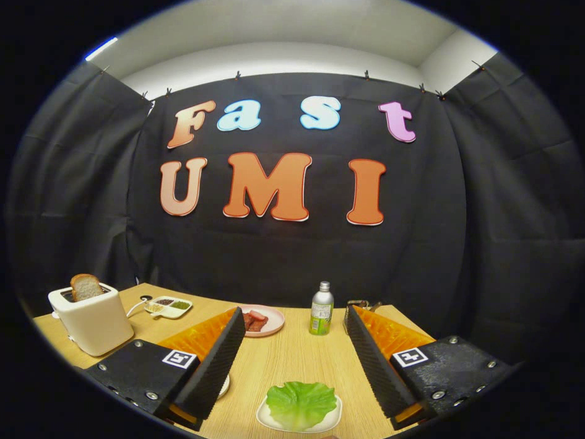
Guess how far the surface at column 192, row 111 is from the lens.
=> About 93.6 centimetres
Check whether the distance from the camera to the green-labelled bottle at column 322, row 309 exceeds 100 centimetres. (yes/no)
=> No
How far is the surface at column 411, row 150 from where the picture was taken?
=> About 78.9 centimetres
what is distance of the surface at column 345, row 265 to the camera
=> About 78.8 centimetres
What distance separates the surface at column 337, row 177 from the camera?
=> About 81.3 centimetres
Tell me the distance between the green-labelled bottle at column 322, row 309 and the surface at column 262, row 102.
=> About 107.9 centimetres
Say whether the surface at column 423, row 267 is located less than 40 centimetres from the camera that shot this. (yes/no)
=> No
